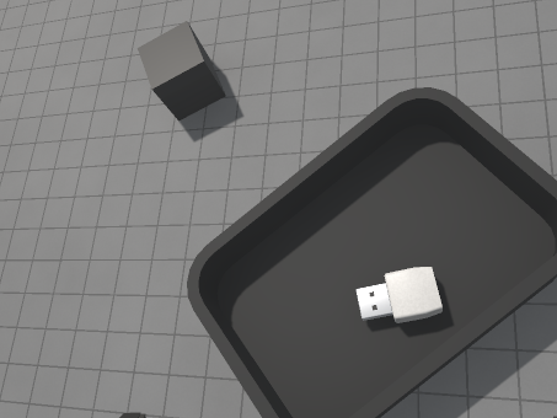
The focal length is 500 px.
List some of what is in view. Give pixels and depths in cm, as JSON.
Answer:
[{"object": "USB stick", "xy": [402, 296], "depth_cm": 18.5}, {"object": "tray", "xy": [363, 230], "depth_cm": 21.1}]

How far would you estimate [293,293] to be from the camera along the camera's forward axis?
208 mm

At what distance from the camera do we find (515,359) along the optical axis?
17.9 cm

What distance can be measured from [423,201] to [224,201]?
0.091 metres

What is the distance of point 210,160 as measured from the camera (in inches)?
9.81

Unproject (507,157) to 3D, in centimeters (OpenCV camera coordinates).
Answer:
(8.4, -1.8, 18.6)

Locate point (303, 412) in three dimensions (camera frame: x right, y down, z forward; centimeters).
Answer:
(0.9, 7.9, 18.9)

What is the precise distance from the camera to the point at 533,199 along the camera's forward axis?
190 mm

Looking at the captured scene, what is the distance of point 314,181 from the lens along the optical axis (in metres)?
0.210

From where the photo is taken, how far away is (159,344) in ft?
0.719

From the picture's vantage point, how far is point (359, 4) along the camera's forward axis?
0.260 meters

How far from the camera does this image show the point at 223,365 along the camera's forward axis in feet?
0.681
